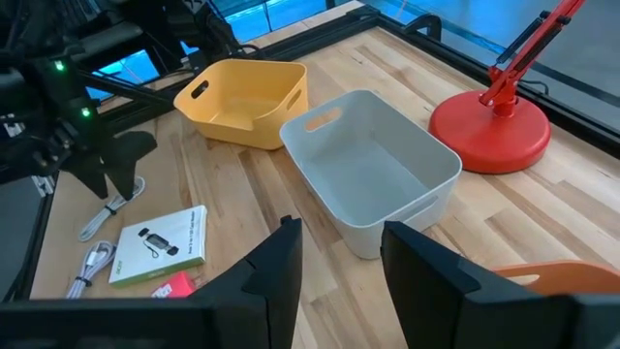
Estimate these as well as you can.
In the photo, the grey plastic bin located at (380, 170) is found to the right of the gripper.
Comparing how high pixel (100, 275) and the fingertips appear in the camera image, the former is lower.
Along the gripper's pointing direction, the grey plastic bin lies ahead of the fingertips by 30.9 cm.
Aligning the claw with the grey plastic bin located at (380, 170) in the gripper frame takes 7.7 cm to the right and 8.8 cm down.
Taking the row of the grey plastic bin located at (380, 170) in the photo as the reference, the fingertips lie below it.
